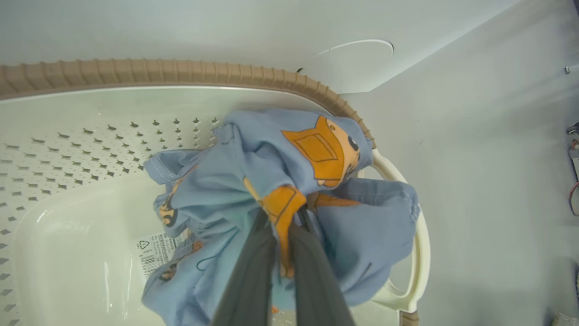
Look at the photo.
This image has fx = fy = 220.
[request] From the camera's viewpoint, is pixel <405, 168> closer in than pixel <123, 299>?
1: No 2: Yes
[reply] 1: No
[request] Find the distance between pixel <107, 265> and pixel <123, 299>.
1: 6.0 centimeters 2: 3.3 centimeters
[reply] 2: 3.3 centimeters
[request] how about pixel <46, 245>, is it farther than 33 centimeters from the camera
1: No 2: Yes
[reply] 1: No
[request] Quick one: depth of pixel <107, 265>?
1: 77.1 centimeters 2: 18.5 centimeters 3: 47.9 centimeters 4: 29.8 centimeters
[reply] 2: 18.5 centimeters
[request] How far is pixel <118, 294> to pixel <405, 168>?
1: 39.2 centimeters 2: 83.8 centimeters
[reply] 1: 39.2 centimeters
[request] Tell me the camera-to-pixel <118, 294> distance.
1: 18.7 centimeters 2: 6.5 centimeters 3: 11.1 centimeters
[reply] 1: 18.7 centimeters
